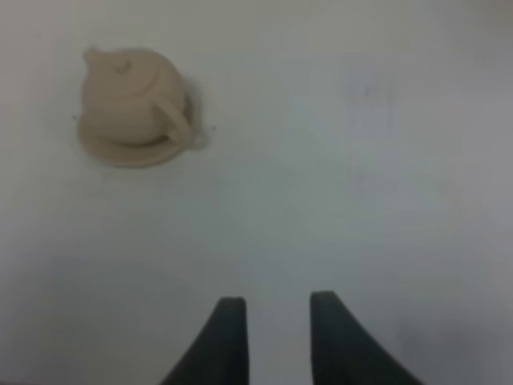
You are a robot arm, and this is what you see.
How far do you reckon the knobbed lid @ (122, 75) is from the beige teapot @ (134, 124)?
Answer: About 4.0 centimetres.
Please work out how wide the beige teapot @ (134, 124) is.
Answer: About 8.4 centimetres.
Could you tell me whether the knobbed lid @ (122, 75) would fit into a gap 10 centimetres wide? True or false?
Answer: True.
